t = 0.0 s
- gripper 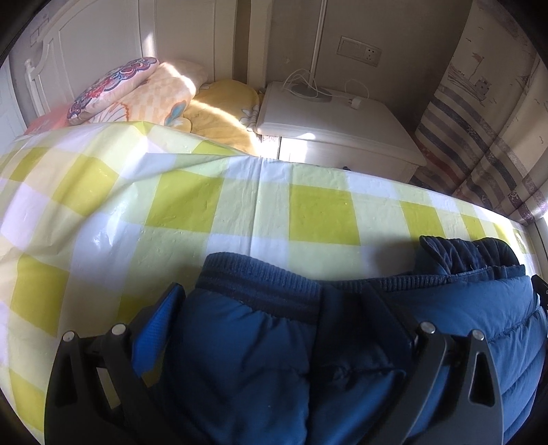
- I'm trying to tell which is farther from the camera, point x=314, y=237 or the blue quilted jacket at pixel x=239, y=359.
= point x=314, y=237
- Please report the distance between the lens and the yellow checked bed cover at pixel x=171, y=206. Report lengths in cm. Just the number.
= 15.7
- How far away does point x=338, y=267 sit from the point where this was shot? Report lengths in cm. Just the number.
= 14.5
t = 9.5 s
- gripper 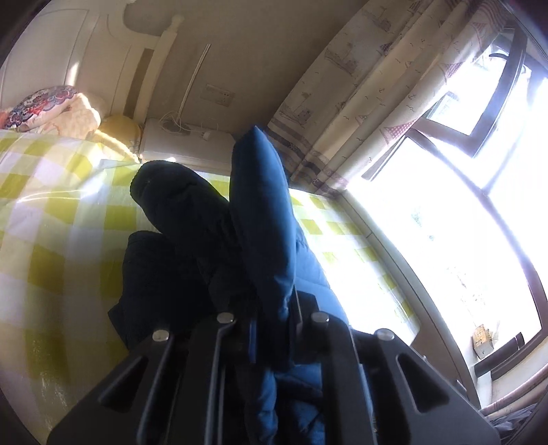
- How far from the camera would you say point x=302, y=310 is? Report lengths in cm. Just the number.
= 8.2
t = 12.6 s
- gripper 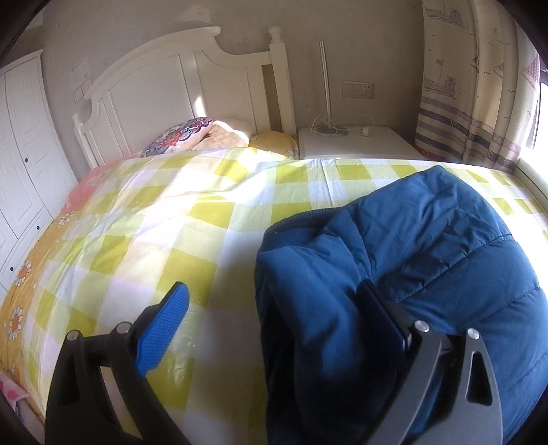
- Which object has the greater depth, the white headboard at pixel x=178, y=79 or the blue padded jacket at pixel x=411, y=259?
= white headboard
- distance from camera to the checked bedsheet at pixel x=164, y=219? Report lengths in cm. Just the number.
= 25.2
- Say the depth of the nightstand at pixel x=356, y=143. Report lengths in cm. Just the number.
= 78.6
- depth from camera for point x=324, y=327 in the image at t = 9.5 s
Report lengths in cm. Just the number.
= 7.1
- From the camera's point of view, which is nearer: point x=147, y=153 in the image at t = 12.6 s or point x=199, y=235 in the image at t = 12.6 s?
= point x=199, y=235 in the image at t = 12.6 s
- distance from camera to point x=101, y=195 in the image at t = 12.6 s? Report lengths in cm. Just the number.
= 33.0
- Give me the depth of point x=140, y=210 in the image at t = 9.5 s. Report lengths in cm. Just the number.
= 31.8
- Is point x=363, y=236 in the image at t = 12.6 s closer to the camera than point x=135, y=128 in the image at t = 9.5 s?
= Yes.
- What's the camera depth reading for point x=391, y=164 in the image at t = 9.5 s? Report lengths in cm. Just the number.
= 104.6
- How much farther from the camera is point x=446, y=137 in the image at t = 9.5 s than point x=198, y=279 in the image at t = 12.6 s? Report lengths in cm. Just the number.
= 40.6
